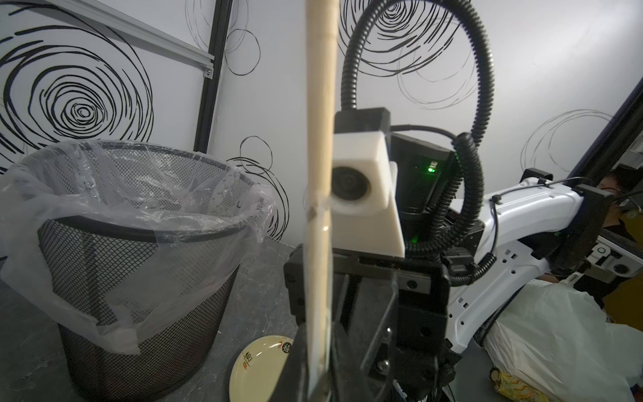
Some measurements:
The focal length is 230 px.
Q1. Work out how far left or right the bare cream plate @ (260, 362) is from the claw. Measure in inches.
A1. My estimate is 4.0 inches to the left.

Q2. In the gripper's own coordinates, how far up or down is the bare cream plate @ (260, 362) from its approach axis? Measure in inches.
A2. It's 12.5 inches down.

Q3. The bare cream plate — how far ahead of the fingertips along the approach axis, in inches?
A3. About 6.7 inches, forward only.

